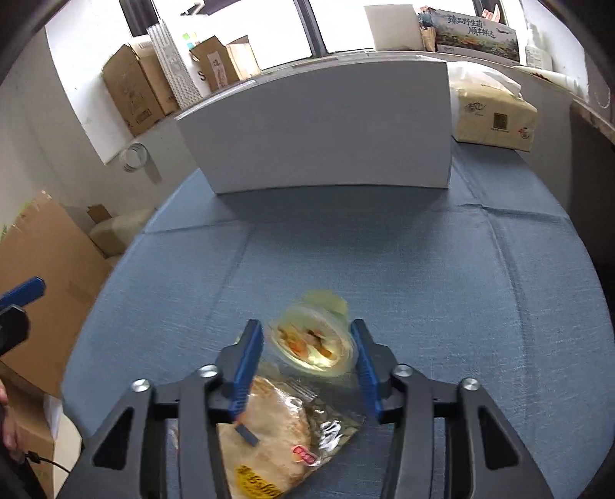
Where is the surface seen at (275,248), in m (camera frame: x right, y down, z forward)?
(-0.023, -0.015, 0.193)

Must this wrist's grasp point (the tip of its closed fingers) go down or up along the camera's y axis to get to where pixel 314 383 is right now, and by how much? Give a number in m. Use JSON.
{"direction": "down", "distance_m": 0.026}

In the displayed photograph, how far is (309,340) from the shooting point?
0.110 m

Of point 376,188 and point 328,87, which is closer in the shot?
point 328,87

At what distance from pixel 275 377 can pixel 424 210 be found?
0.168m

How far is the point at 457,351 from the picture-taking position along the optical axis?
0.339ft

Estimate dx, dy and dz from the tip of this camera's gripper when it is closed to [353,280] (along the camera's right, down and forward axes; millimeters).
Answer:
(32, -27, 24)

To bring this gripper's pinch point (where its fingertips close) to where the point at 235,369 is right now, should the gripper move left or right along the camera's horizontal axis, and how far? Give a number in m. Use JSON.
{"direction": "left", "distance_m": 0.026}

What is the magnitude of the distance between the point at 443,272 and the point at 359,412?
0.101m

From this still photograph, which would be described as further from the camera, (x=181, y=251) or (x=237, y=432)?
(x=181, y=251)

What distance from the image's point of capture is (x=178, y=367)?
143mm

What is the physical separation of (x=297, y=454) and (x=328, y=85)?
0.240 m

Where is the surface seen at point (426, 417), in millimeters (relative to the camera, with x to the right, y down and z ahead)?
(36, 44, 51)

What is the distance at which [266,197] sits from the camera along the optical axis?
0.251m

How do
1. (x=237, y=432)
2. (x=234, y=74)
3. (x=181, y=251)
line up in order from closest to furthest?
(x=237, y=432) → (x=181, y=251) → (x=234, y=74)

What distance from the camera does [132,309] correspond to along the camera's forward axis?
0.199m

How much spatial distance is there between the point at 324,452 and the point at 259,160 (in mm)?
256

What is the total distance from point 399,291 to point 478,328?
0.057 m

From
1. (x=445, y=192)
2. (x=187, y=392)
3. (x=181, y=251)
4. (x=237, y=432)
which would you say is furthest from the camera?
(x=181, y=251)

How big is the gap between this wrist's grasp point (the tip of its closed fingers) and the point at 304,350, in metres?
0.020

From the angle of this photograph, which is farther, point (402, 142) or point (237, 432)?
point (402, 142)

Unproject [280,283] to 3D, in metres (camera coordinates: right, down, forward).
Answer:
(-0.016, 0.012, 0.168)

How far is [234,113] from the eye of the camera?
0.190 meters

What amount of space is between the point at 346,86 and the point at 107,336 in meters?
0.334

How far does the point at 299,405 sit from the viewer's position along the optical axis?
0.099 metres

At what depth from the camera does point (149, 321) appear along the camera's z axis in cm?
18.0

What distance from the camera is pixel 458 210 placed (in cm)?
16.5
